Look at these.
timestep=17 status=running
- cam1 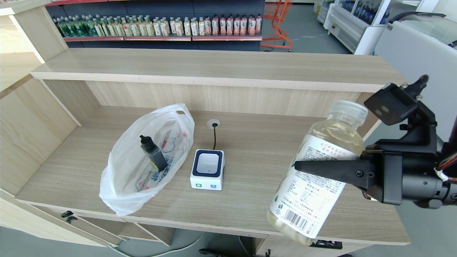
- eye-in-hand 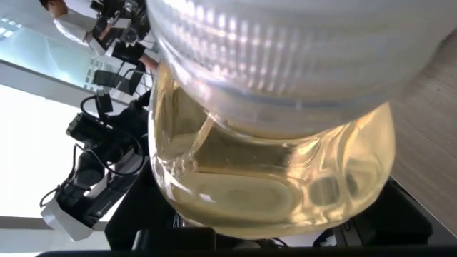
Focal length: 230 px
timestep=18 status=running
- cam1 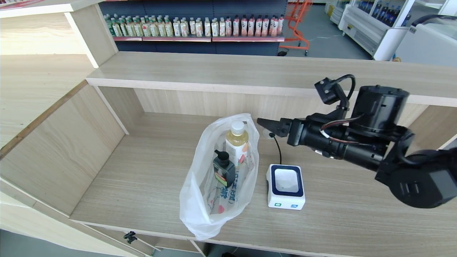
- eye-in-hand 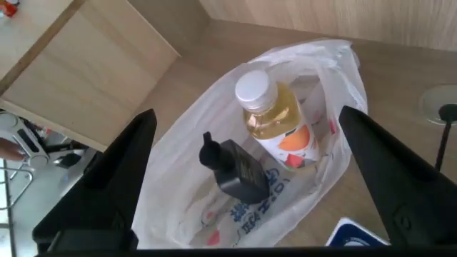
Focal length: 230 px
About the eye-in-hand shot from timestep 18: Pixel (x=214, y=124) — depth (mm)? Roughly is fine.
335 mm
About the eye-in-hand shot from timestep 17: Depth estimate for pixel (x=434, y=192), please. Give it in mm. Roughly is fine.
298 mm
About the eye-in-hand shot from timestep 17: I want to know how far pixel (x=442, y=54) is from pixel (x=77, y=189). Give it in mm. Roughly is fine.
742 mm
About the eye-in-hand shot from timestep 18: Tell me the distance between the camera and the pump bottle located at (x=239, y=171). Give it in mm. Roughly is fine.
285 mm
